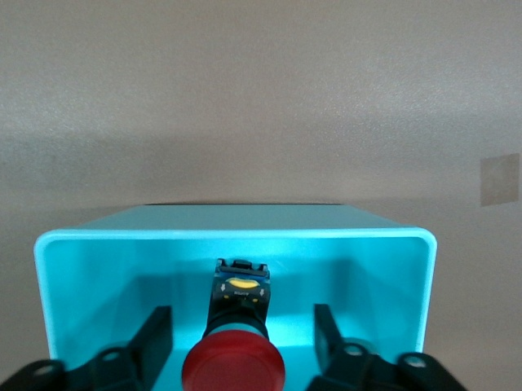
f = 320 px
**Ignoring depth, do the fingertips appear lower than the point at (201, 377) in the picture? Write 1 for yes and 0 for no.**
0

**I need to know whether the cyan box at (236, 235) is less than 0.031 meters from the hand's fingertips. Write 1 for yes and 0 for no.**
0

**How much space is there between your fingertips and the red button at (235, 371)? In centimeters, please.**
approx. 5.6 centimeters

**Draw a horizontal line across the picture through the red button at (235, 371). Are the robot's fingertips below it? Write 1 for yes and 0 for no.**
0

